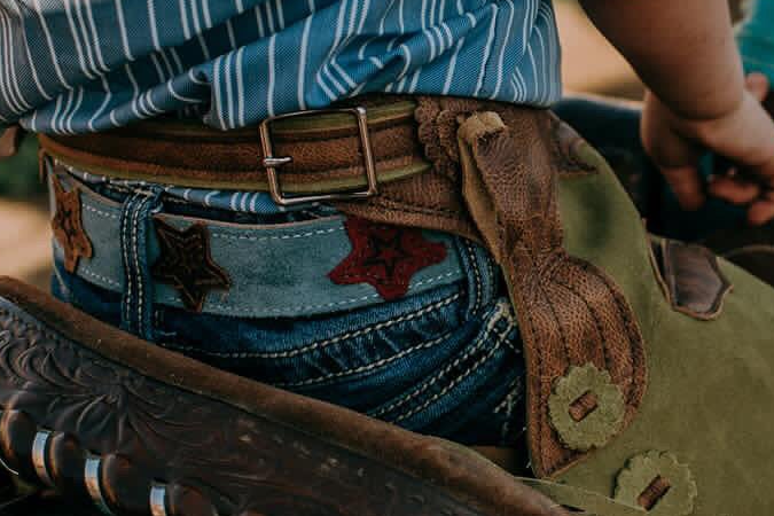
Relative to the camera, the blue jeans sits at a depth of 0.897 meters.
